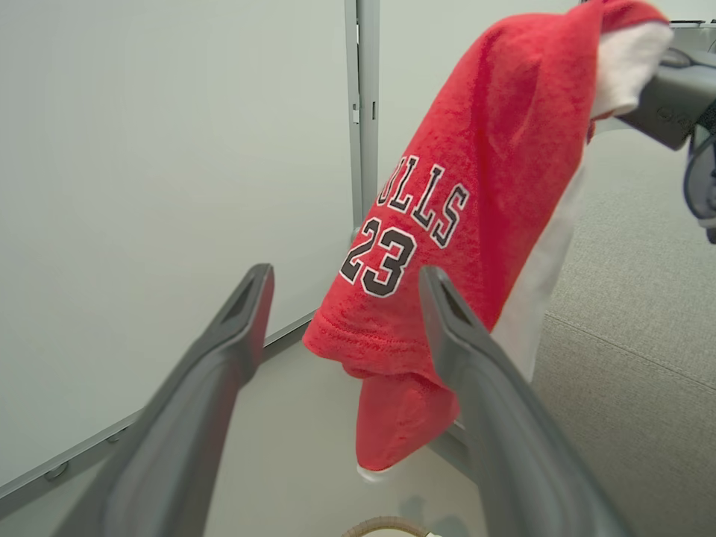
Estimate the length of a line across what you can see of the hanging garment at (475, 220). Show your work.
Actual span ≈ 7.7 cm
Endpoints: (390, 177), (561, 265)
Apparent span = sqrt((561 - 390)^2 + (265 - 177)^2) = 192 px
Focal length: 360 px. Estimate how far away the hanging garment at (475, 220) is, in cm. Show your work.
Depth = focal length * actual span / apparent span = 360 * 7.7 / 192 = 14.4 cm
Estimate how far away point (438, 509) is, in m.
0.523
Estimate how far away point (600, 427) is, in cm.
36.2
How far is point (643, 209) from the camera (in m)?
0.527
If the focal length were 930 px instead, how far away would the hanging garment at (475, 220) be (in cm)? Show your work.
Depth = focal length * actual span / apparent span = 930 * 7.7 / 192 = 37.3 cm
